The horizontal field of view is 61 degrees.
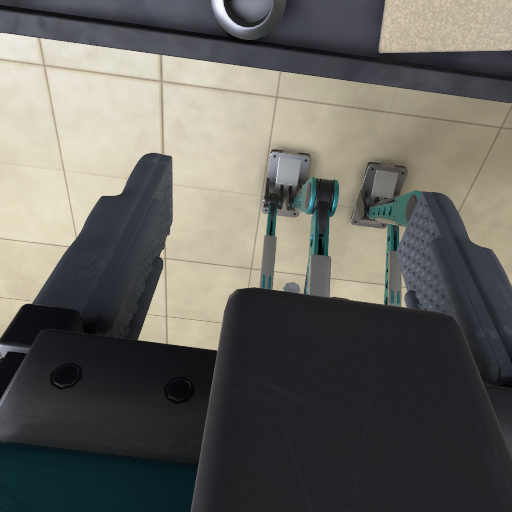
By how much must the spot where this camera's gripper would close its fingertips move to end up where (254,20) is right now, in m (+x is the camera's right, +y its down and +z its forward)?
(-0.014, -0.166, 0.182)

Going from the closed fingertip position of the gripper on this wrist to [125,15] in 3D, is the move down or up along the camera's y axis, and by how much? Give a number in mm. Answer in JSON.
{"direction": "up", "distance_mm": 174}

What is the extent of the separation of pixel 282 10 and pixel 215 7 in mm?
50

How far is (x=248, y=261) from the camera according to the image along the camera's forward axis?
58.65 inches

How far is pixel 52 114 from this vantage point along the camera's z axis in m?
1.186

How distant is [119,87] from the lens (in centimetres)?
113.0

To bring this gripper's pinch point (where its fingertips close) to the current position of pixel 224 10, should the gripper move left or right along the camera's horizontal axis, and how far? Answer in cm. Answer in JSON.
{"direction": "left", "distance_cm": 3.6}

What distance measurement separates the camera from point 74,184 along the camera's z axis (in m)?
1.326

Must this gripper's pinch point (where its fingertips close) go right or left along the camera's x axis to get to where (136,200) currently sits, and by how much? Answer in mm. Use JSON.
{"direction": "left", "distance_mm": 46}

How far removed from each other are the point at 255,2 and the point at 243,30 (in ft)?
0.080

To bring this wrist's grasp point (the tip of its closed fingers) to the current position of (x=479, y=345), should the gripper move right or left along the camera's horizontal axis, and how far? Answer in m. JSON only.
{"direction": "right", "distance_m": 0.038}

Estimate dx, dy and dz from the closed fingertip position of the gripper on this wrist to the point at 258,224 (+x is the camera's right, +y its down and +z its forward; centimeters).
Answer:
(-0.5, -8.3, 123.2)

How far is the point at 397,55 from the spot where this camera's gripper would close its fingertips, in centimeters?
26.7

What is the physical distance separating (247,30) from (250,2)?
2.3cm

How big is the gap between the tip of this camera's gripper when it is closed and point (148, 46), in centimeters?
26.1

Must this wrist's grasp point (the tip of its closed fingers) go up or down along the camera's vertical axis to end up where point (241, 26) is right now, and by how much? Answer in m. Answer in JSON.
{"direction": "up", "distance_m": 0.155}

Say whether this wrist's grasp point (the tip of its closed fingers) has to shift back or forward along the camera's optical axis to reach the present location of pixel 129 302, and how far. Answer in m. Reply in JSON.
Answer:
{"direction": "back", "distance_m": 0.044}

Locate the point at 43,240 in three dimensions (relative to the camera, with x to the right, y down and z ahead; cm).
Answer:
(-72.3, -5.3, 147.4)

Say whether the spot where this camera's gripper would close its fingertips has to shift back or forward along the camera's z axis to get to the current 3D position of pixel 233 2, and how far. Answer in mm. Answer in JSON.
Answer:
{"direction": "forward", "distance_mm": 175}

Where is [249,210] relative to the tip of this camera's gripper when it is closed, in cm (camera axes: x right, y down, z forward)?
(-3.3, -12.4, 119.9)
